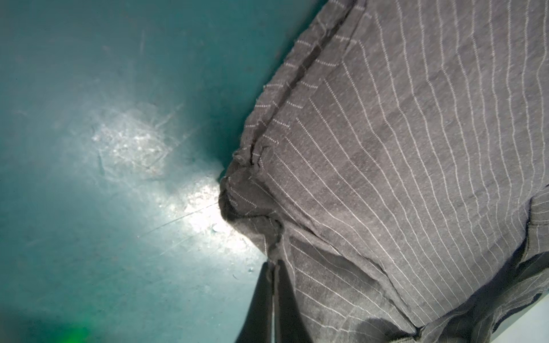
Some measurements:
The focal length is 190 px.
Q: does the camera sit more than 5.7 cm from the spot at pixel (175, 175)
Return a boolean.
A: True
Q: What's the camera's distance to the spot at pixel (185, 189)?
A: Depth: 10.9 cm.
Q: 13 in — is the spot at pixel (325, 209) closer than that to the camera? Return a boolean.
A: True
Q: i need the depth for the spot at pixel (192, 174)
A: The camera is 10.7 cm from the spot at pixel (192, 174).
